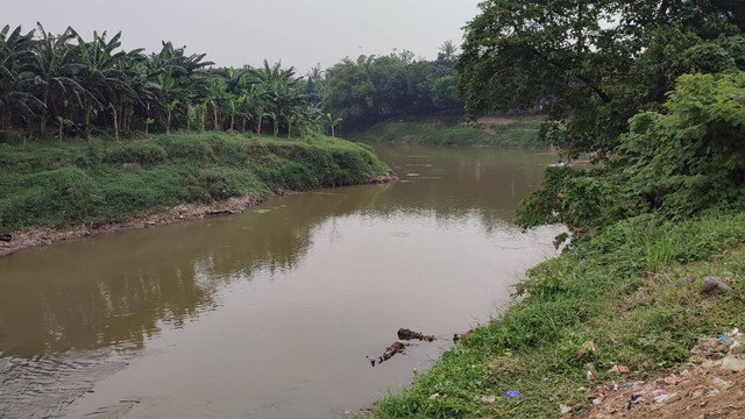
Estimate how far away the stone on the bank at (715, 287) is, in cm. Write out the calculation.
Endpoints: (700, 288), (730, 288)
Actual size ~ 30.8 cm
Size in pixels = 730 - 700 = 30 px
Focal length ~ 560 px
Depth = focal length * actual size / size in pixels = 560 * 30.8 / 30 = 574.9 cm
